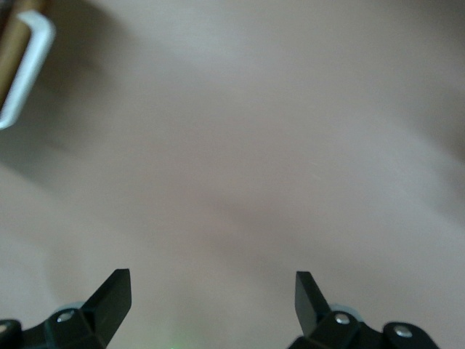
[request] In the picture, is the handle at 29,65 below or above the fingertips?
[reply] above
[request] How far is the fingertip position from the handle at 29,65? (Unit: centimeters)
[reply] 39.7
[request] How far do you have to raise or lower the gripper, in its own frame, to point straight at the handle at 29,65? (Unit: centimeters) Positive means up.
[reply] 18.2
